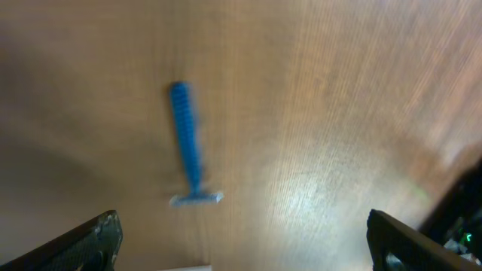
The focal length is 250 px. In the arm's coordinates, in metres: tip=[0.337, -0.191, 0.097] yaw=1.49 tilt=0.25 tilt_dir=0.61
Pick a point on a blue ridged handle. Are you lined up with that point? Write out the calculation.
Blue ridged handle: pixel (183, 108)
Where the gripper would land: (216, 99)
Gap right in the image ≈ -0.025 m
Gap up in the image ≈ -0.005 m
Image right, in the arm's axes = (cos(yaw), sin(yaw)) = (cos(1.49), sin(1.49)) = (0.081, 0.997)
Image up, in the arm's axes = (-sin(yaw), cos(yaw)) = (-0.997, 0.081)
Move = gap right * image right + gap up * image up = -0.025 * (0.081, 0.997) + (-0.005) * (-0.997, 0.081) = (0.003, -0.025) m
Target = tip + move = (0.337, -0.191) + (0.003, -0.025) = (0.340, -0.216) m
Distance to move = sqrt(0.003^2 + (-0.025)^2) = 0.025 m
Lined up (within 0.02 m)? 0.025 >= 0.02, so no
